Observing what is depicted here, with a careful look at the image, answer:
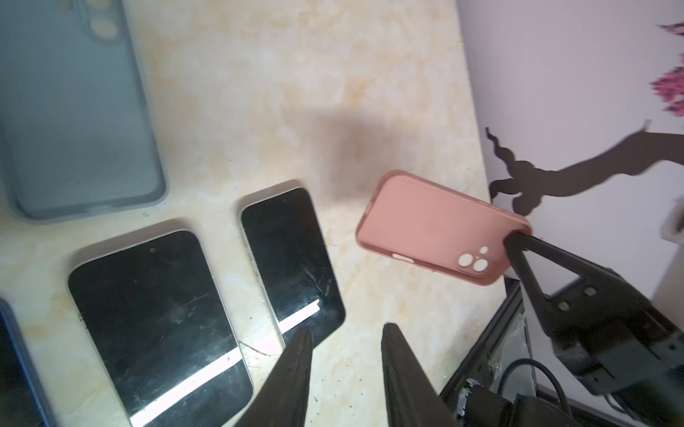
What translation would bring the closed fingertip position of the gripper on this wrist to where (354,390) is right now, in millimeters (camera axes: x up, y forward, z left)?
(-149, 178, -11)

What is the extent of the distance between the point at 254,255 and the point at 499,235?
0.222 m

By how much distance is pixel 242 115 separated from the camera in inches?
8.45

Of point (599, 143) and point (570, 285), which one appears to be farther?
point (599, 143)

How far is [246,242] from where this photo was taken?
0.685ft

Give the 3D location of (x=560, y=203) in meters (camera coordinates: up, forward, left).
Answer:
(-0.001, 0.489, -0.439)

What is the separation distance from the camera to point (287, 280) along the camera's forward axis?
22.5 cm

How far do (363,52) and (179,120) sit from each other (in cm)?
23.3

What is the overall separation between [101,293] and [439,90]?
476 millimetres

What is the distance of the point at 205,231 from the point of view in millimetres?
192

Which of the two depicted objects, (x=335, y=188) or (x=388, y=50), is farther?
(x=388, y=50)

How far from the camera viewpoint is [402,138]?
13.71 inches

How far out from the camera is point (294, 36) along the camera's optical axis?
25.1 cm

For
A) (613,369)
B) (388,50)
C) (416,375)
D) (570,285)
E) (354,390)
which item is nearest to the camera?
(416,375)

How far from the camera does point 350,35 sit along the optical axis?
29.8 centimetres

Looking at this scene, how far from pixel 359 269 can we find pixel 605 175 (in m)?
0.487

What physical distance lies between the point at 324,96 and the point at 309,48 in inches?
1.96

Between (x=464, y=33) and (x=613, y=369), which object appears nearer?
(x=613, y=369)

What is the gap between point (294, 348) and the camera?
78 millimetres

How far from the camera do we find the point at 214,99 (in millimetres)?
201

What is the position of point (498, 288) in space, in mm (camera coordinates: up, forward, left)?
(-173, 515, -328)

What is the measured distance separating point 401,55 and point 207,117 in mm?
290

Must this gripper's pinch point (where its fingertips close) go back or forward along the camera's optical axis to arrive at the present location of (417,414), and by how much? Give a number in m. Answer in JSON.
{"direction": "back", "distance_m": 0.037}

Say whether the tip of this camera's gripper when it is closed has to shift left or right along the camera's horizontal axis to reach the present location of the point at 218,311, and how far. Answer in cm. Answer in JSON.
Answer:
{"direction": "left", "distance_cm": 9.9}

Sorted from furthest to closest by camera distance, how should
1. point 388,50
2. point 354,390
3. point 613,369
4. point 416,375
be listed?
point 388,50
point 354,390
point 613,369
point 416,375

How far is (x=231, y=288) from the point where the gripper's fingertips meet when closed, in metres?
0.146

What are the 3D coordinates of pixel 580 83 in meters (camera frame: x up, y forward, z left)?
(0.199, 0.424, -0.416)
